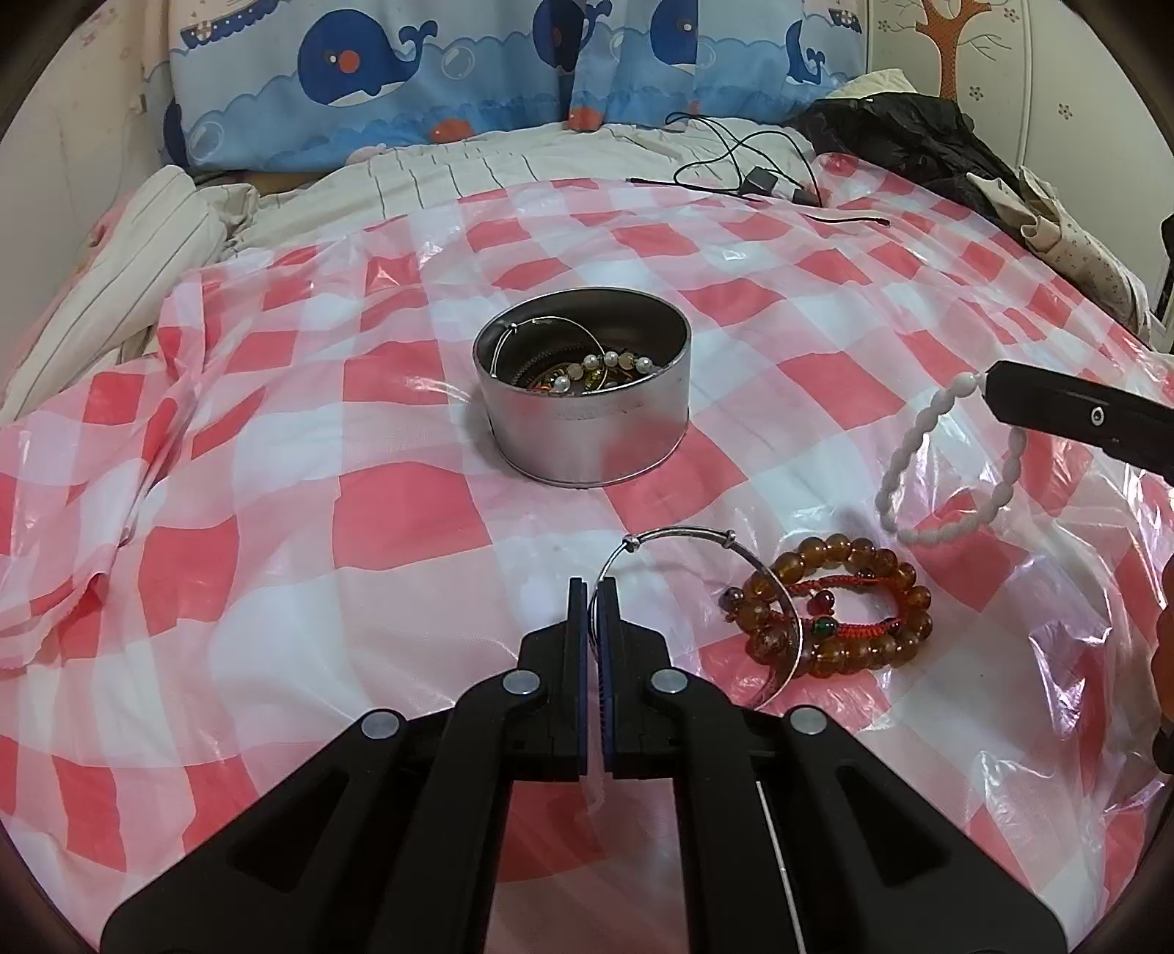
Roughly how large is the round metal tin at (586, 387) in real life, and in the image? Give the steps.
Physical size ≈ 8.8 cm
Edges: (480, 387), (689, 387)
Size in the image = 689 − 480 = 209 px
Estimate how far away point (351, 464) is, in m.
0.166
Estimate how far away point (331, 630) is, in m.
0.121
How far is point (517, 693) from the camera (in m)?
0.077
